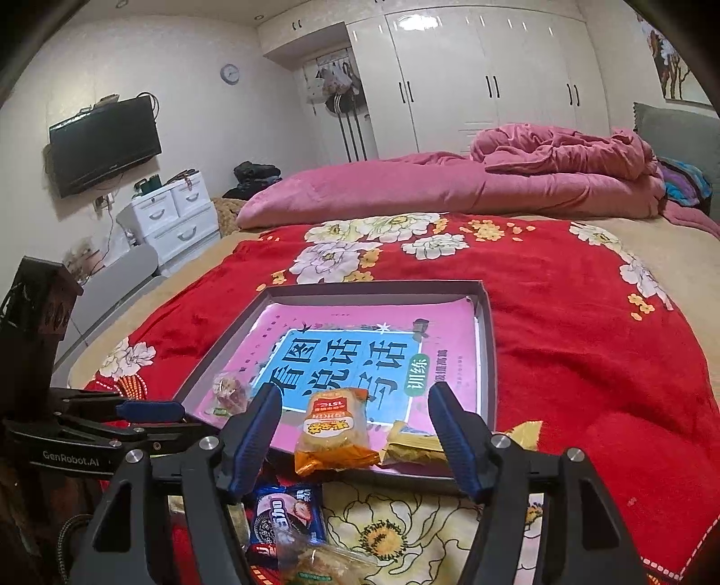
How much distance separates the camera from point <223, 124> in centimetres? -> 178.0 cm.
Determine the additional camera distance of point <566, 245> over point <283, 427>. Answer in centimetres. -> 11.1 cm.
Please report the distance between the lens and point <475, 314>. Answer in centimetres. -> 28.4 cm.
Along the viewing direction, how far away is point <517, 276> in centimetres? -> 31.2 cm.
Seen from the camera, which is farther off, point <549, 348> or point <378, 232>? -> Point <378, 232>.
need distance point <283, 427> to point <378, 232>
Answer in centimetres. -> 42.7 cm.
